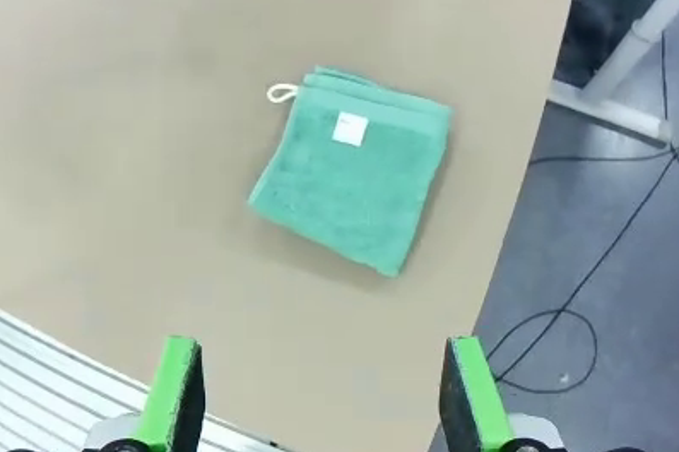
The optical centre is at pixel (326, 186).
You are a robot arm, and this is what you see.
Locate the white label in 3D relative to the camera. Output x, y, z in centimeters, where the axes are x right, y down, z forward. -> [2.3, -5.8, 65.1]
